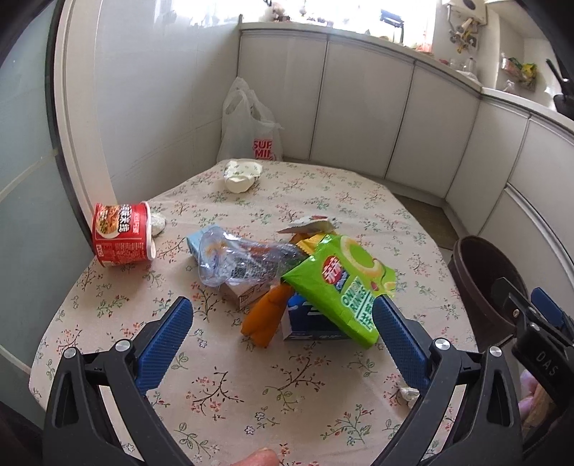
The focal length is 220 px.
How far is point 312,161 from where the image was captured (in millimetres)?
1062

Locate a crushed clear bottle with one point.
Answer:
(240, 258)

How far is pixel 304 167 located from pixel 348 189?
137 mm

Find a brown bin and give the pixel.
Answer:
[484,280]

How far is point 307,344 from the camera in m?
0.221

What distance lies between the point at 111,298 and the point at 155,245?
4.44 inches

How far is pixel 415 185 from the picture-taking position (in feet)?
3.315

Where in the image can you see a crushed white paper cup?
(240, 176)

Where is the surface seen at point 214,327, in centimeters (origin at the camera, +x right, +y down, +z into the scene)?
(-7.7, 10.0, 22.5)

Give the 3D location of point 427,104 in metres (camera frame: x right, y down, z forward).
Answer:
(0.669, -0.618, 0.722)

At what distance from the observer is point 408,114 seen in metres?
0.786

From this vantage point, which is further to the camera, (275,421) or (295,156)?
(295,156)

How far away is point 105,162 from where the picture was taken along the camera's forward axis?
262 millimetres

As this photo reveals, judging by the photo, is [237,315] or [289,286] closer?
[289,286]

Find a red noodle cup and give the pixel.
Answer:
(120, 233)

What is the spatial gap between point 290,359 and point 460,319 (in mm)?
271

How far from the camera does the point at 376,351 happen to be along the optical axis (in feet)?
0.710

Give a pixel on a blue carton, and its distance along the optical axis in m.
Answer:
(308, 322), 0.201 m

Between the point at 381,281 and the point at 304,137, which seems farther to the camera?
the point at 304,137

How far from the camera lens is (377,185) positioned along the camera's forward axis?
1.805 feet

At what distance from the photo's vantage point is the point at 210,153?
842mm

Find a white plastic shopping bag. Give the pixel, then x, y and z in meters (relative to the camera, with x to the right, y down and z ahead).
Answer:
(250, 132), at (-0.130, -0.424, 0.814)

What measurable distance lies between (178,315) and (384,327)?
0.320 ft
